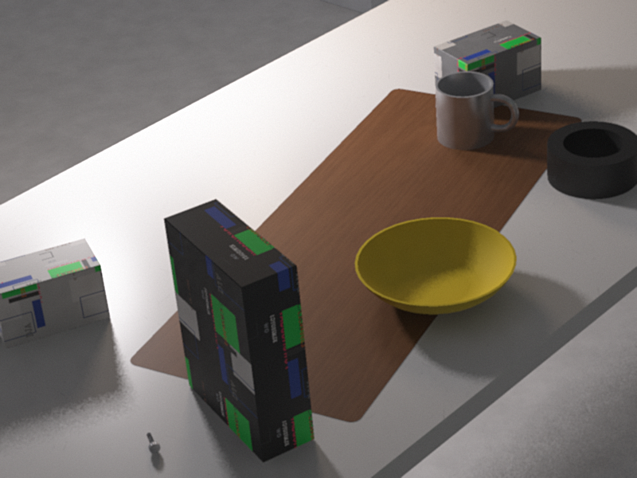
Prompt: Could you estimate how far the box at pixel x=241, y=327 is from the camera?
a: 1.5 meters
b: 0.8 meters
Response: a: 1.5 meters

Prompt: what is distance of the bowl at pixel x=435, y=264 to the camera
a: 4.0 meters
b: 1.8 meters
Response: b: 1.8 meters

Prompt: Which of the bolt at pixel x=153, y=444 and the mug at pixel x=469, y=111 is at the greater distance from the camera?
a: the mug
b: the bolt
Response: a: the mug

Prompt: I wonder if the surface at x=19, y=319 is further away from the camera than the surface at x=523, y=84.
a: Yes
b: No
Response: b: No

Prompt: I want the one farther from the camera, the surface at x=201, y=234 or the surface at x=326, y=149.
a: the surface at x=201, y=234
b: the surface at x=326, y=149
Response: b: the surface at x=326, y=149

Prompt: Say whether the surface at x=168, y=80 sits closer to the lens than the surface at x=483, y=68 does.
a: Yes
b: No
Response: b: No

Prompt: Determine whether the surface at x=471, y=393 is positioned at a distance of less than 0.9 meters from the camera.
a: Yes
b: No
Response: b: No

